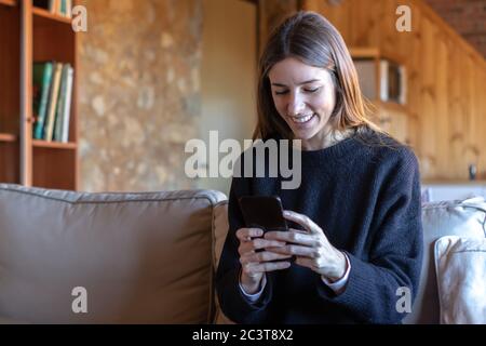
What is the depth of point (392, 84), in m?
4.734
